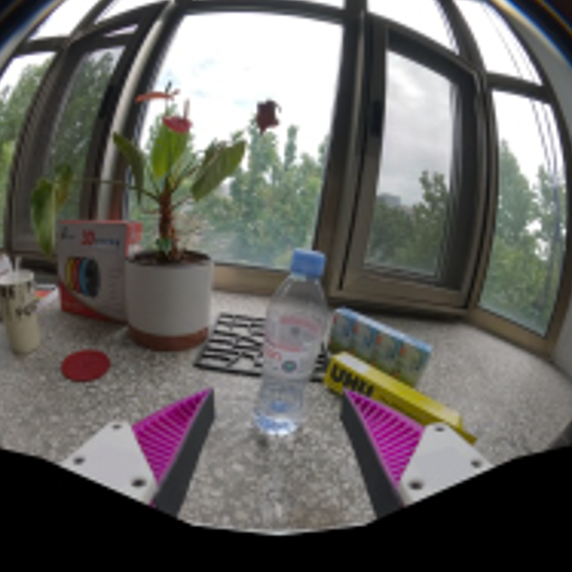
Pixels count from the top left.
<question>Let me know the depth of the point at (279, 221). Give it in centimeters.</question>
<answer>81 cm.</answer>
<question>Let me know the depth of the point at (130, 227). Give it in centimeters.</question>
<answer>44 cm.</answer>
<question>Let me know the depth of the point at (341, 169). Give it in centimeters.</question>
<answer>75 cm.</answer>
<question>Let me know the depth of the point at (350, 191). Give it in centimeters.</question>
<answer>70 cm.</answer>
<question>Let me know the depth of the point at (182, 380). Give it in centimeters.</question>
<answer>35 cm.</answer>
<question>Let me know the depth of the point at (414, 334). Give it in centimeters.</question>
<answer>68 cm.</answer>
